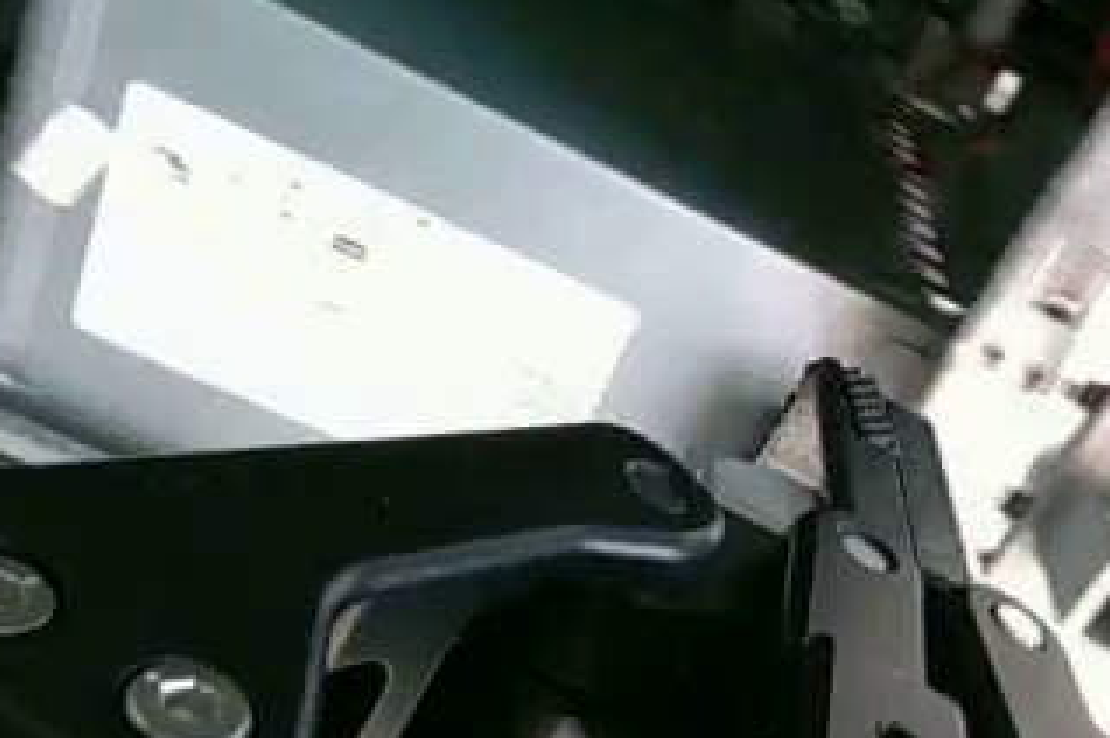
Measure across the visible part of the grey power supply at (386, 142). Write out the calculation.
Physical size ≈ 16.2 cm
Endpoints: (7, 138), (883, 149)
Size in pixels = √((883 − 7)² + (149 − 138)²) = 876 px
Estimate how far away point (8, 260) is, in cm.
21.5
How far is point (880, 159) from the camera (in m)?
0.286
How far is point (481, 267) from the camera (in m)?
0.212
